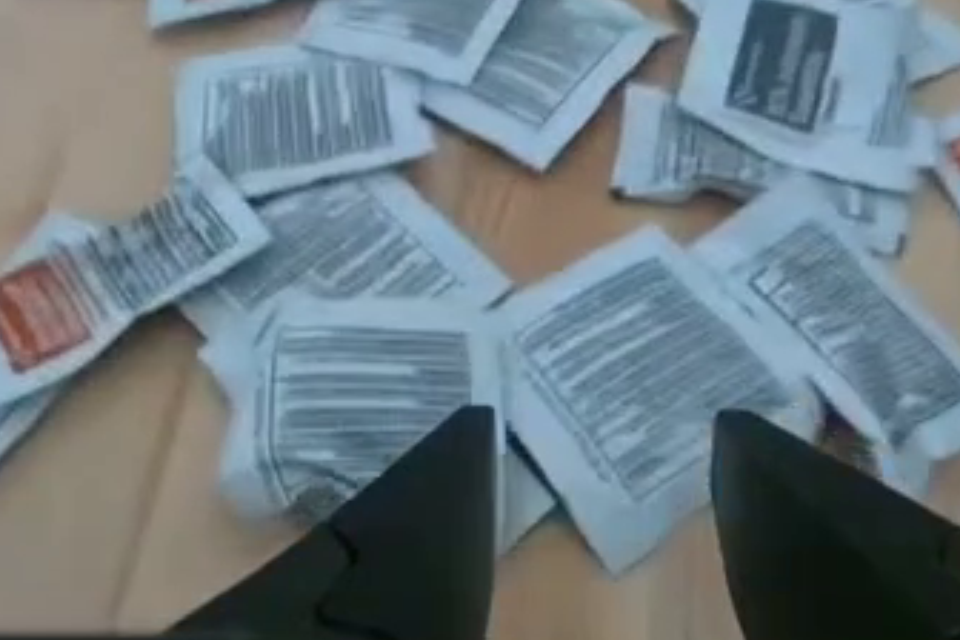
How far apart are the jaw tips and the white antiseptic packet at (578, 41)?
0.129 metres
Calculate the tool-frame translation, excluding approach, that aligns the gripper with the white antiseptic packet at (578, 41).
0.003 metres right / 0.033 metres up
